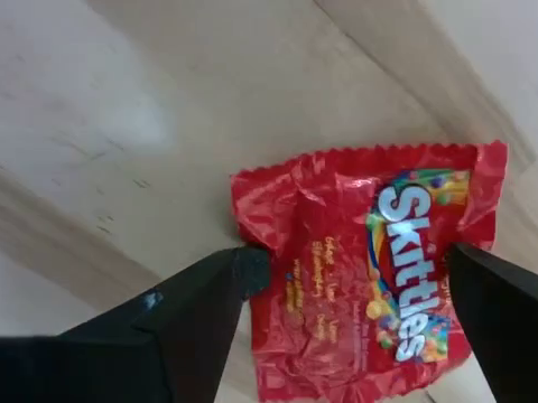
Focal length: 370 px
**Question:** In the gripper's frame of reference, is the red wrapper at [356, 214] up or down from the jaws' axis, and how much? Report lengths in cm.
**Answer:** Move 1.9cm up.

